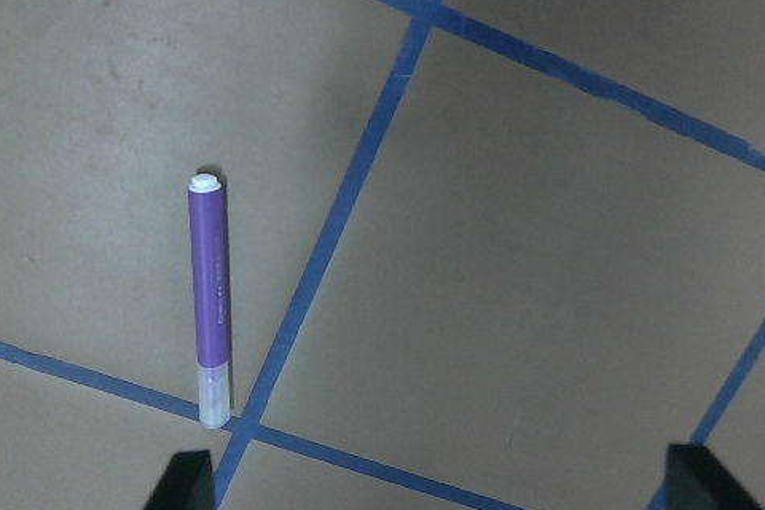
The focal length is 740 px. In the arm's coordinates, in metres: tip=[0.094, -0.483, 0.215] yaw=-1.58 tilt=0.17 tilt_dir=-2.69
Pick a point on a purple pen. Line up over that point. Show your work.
Purple pen: pixel (207, 219)
Spot straight below the gripper: (372, 204)
Offset right in the image ≈ -0.079 m
Offset up in the image ≈ -0.001 m
Image right, in the arm's axes = (cos(yaw), sin(yaw)) = (cos(-1.58), sin(-1.58)) = (-0.009, -1.000)
Image up, in the arm's axes = (-sin(yaw), cos(yaw)) = (1.000, -0.009)
Move = offset right * image right + offset up * image up = -0.079 * (-0.009, -1.000) + (-0.001) * (1.000, -0.009) = (0.000, 0.079) m
Goal = tip + move = (0.094, -0.483) + (0.000, 0.079) = (0.094, -0.404) m
Length of the move = sqrt(0.000^2 + 0.079^2) = 0.079 m
Already lined up (within 0.02 m)? 0.079 >= 0.02, so no
